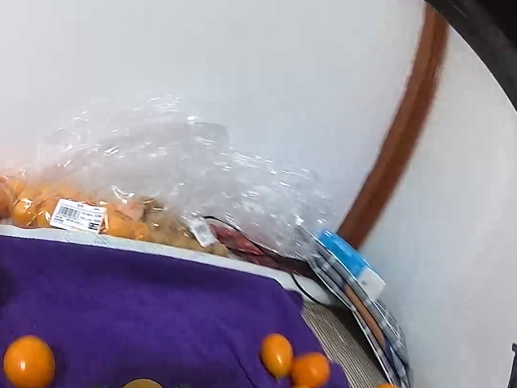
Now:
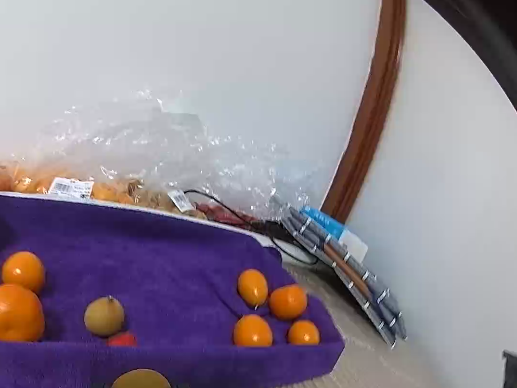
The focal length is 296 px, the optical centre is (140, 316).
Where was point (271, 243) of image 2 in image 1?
[293, 283]
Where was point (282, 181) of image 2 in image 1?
[306, 205]
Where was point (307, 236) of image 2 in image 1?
[329, 275]
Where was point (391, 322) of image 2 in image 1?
[400, 370]
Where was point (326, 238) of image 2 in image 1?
[348, 279]
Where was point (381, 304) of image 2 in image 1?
[393, 353]
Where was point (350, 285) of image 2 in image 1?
[366, 330]
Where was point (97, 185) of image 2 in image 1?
[109, 213]
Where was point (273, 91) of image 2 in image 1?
[306, 105]
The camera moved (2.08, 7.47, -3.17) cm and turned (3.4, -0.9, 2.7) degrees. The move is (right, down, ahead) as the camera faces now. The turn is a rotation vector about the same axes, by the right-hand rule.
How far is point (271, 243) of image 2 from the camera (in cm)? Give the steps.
Same point in image 1: (293, 283)
Lens distortion: too large to triangulate
Estimated depth ≈ 40.5 cm
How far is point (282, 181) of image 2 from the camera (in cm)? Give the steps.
Same point in image 1: (306, 205)
Lens distortion: too large to triangulate
Estimated depth ≈ 50.6 cm
